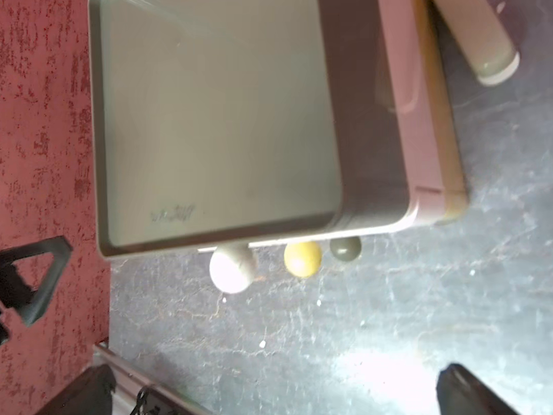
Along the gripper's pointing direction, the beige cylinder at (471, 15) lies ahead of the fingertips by 8.7 in.
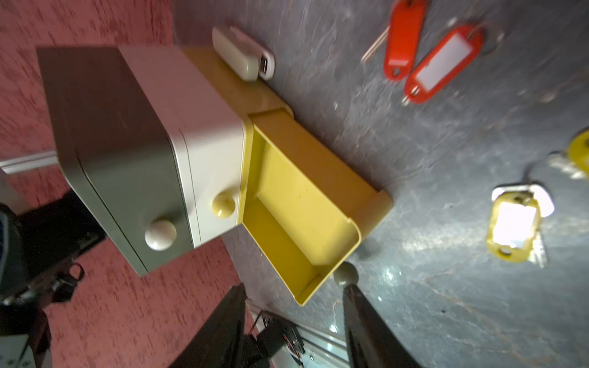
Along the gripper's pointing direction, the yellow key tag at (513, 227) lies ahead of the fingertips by 1.8 in.
